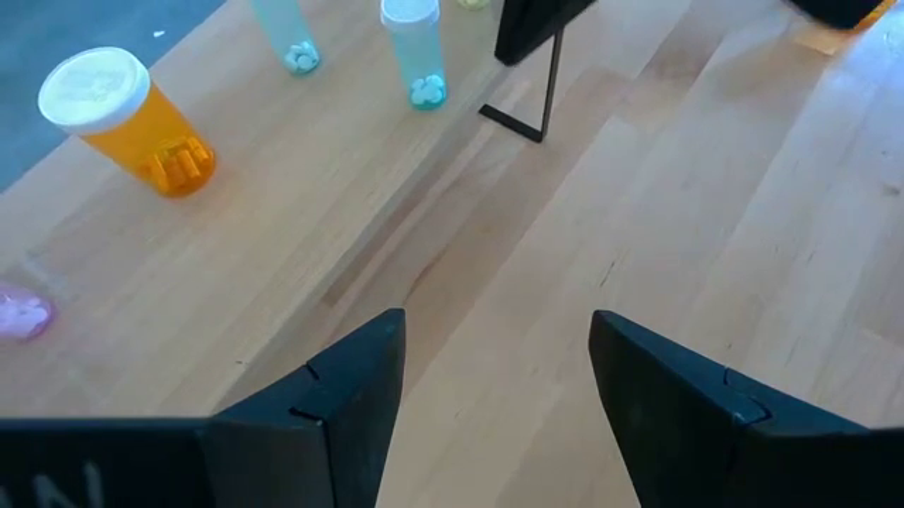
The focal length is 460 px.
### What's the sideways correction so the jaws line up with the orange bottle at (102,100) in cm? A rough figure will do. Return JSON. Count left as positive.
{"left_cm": 17}

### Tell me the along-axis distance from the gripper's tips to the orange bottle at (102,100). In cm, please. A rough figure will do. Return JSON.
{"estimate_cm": 12}

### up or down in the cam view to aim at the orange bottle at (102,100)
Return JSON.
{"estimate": "up"}

